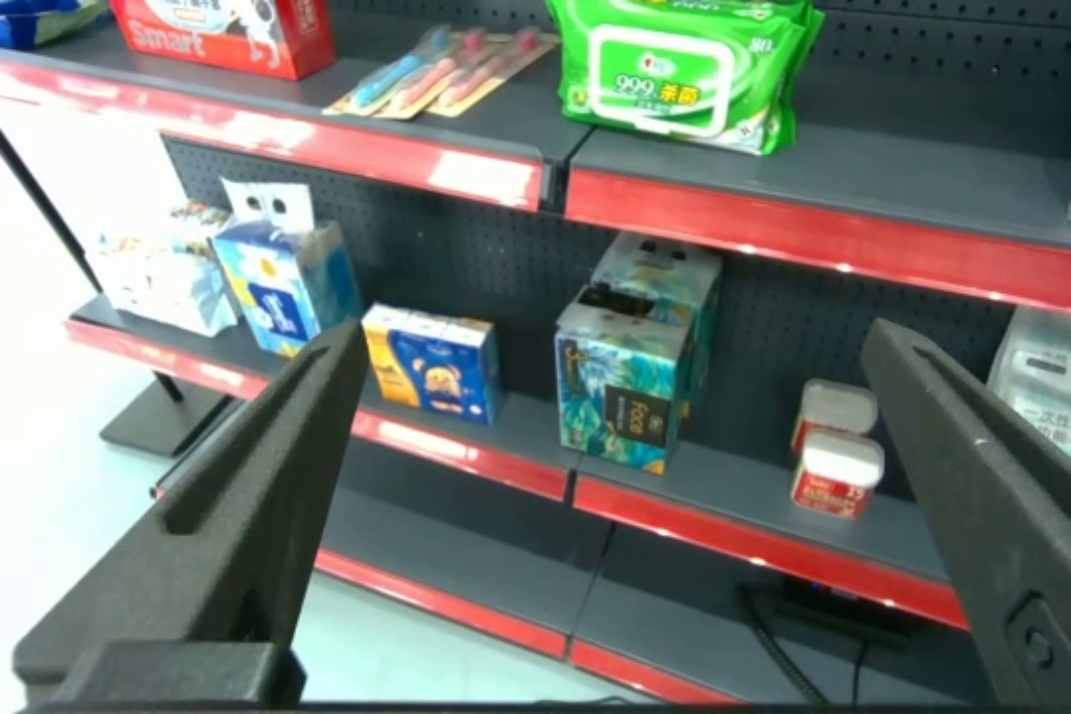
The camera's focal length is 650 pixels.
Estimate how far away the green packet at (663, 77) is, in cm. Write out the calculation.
True size: about 18.4 cm
Opposite edges: (562, 77), (796, 77)
Size in the image = 796 - 562 = 234 px
Distance = focal length * true size / size in the image = 650 * 18.4 / 234 = 51.1 cm
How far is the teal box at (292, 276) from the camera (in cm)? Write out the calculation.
True size: about 15.4 cm
Opposite edges: (239, 300), (346, 254)
Size in the image = sqrt((346 - 239)^2 + (300 - 254)^2) = 116 px
Distance = focal length * true size / size in the image = 650 * 15.4 / 116 = 86.3 cm
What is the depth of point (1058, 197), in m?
0.469
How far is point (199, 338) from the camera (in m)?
0.937
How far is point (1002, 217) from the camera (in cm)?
44.6
